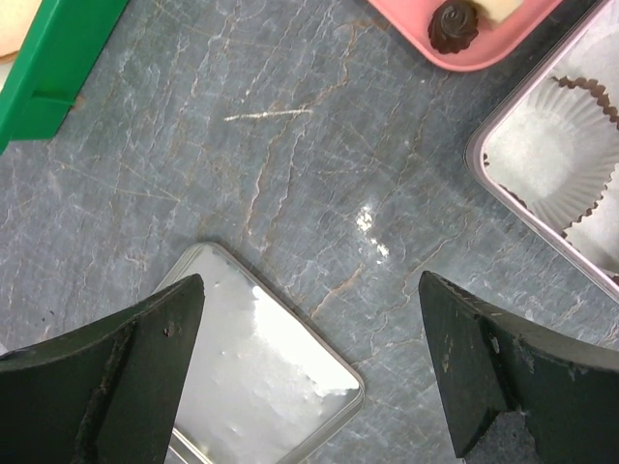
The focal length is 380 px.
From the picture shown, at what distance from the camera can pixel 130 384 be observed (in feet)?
0.293

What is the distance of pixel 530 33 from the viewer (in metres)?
0.223

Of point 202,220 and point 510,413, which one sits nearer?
point 510,413

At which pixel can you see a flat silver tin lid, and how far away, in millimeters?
(261, 386), 319 millimeters

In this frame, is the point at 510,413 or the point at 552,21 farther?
the point at 552,21

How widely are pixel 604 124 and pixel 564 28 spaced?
6.5cm

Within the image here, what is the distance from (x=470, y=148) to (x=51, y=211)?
35.2 cm

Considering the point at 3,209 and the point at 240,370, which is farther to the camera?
the point at 3,209

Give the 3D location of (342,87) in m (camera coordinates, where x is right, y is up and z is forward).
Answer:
(0.019, 0.099, 0.256)

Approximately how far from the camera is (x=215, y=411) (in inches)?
13.30

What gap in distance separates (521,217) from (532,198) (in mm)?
14

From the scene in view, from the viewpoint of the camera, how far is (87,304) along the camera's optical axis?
1.153 feet

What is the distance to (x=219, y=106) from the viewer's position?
281 millimetres

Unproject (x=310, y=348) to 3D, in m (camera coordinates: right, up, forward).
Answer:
(-0.003, -0.091, 0.300)

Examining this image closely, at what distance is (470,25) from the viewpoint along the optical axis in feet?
0.713

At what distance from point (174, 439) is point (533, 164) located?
1.248ft

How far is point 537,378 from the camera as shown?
70 mm

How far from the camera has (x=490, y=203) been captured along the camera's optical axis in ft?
0.813
